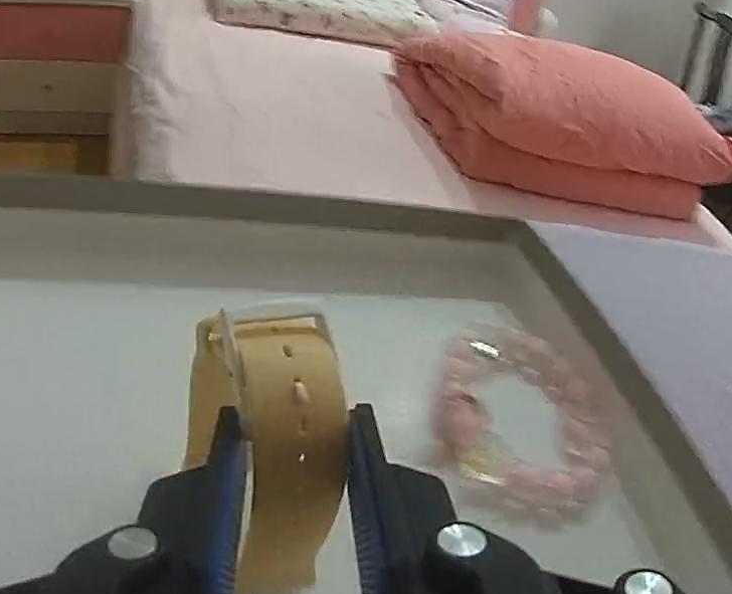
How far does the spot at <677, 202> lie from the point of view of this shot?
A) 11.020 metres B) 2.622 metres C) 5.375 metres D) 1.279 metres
D
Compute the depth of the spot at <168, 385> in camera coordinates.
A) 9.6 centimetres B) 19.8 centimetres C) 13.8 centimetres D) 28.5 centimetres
B
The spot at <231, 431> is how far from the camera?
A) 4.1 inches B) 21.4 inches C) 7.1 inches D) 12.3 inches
A
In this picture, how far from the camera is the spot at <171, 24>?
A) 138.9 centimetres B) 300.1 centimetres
A
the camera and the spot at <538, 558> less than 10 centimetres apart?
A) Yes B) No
B
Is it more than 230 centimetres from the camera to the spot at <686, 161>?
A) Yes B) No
B
